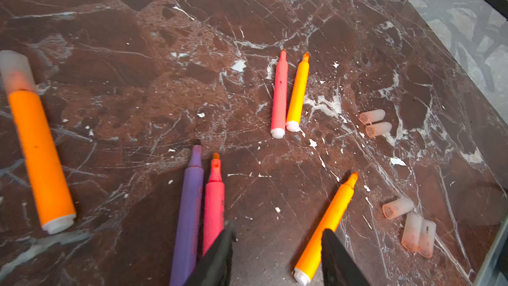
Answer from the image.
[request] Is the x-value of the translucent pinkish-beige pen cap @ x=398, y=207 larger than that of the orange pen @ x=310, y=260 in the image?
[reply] yes
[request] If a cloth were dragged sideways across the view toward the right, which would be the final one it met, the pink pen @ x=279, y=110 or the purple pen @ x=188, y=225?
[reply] the pink pen
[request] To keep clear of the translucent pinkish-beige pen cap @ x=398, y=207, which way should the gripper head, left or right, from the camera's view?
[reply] left
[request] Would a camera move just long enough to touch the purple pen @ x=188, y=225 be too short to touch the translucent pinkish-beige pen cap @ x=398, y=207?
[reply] yes
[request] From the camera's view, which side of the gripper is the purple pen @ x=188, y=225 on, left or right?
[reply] left
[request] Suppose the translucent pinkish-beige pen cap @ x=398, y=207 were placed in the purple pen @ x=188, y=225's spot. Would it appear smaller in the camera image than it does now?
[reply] no
